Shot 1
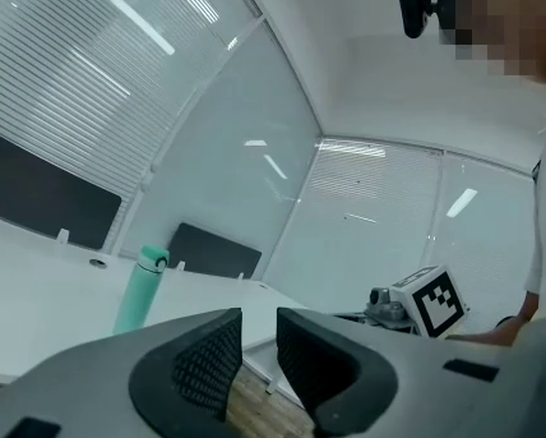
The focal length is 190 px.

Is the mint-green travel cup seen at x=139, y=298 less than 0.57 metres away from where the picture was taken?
yes
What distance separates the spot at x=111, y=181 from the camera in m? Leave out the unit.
0.61
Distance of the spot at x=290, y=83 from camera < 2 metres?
yes
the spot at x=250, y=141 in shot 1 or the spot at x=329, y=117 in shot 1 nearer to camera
spot at x=250, y=141 in shot 1
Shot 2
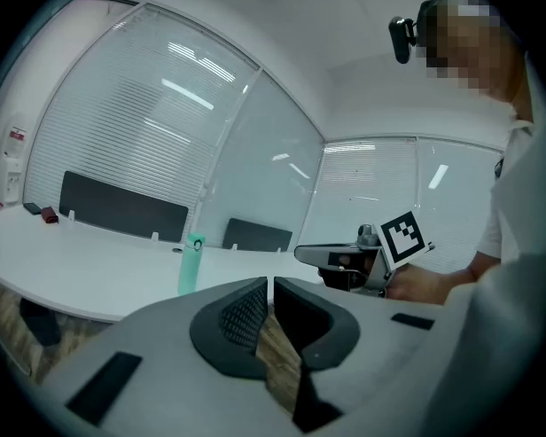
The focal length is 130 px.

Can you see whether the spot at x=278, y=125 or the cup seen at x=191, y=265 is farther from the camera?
spot at x=278, y=125
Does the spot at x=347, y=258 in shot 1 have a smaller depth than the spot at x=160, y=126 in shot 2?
no
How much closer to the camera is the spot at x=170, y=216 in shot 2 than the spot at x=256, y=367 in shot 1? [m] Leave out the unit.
0.74
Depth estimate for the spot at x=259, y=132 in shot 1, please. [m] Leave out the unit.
1.21
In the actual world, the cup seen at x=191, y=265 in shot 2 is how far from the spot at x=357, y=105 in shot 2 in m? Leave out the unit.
2.52
